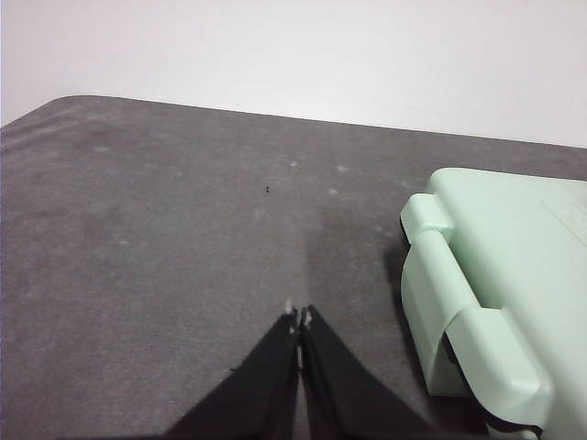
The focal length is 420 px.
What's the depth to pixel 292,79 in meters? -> About 0.67 meters from the camera.
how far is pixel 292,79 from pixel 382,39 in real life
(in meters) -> It comes to 0.15 meters.
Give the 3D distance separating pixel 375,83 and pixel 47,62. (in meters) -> Somewhere around 0.52 meters.
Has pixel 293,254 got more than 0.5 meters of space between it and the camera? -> Nope
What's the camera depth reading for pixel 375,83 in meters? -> 0.67 meters, roughly.
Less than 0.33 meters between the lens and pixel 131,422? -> Yep
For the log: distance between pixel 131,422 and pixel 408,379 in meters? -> They're about 0.16 meters apart.
